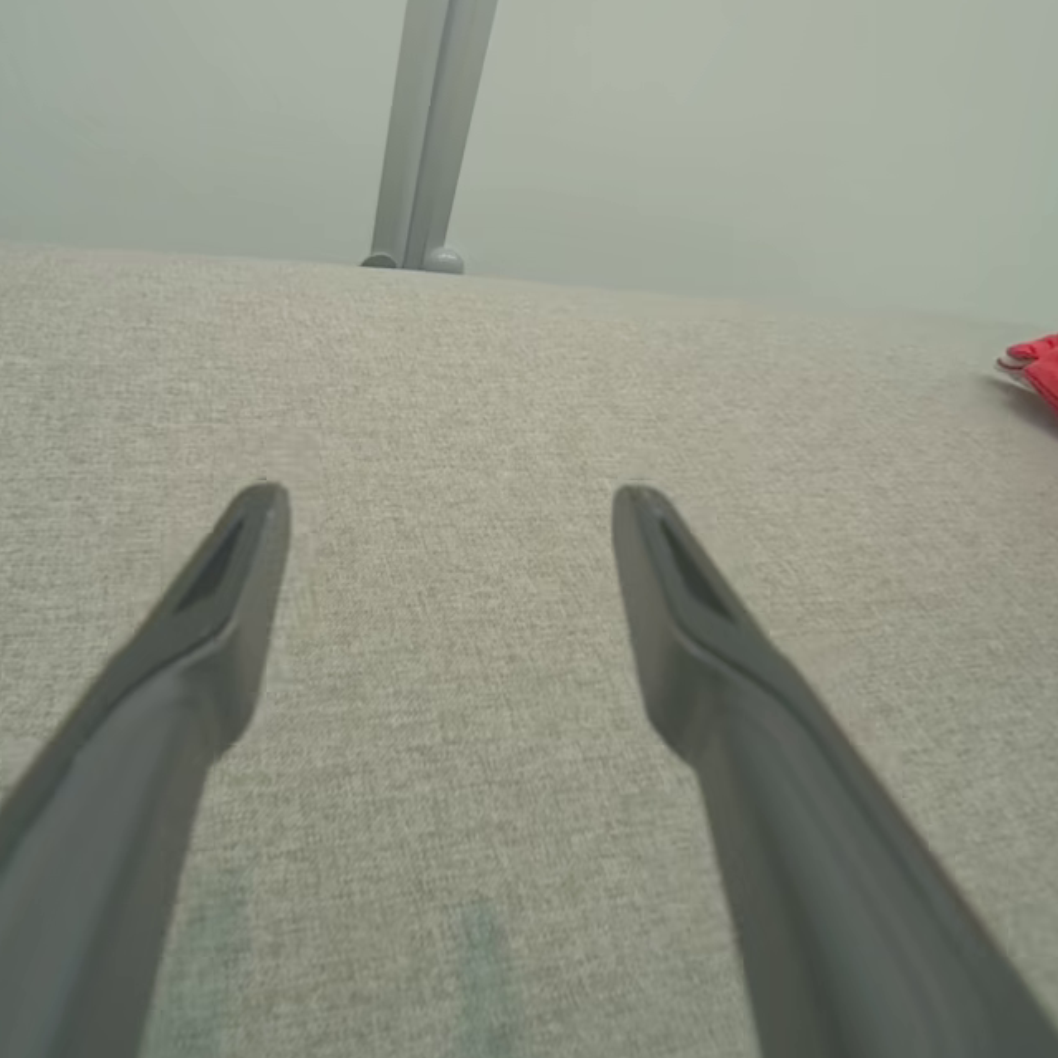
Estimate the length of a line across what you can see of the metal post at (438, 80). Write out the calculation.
Actual span ≈ 6.9 cm
Endpoints: (395, 74), (477, 87)
Span in the image = √((477 − 395)² + (87 − 74)²) = 83 px
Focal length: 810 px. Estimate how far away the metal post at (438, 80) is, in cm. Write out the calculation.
Distance = focal length × actual span / span in the image = 810 × 6.9 / 83 = 67.3 cm
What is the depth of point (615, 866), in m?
0.16
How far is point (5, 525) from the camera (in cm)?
19.9
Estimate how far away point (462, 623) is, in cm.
20.1
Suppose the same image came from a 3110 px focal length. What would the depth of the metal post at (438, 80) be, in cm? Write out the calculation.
Distance = focal length × actual span / span in the image = 3110 × 6.9 / 83 = 258.5 cm
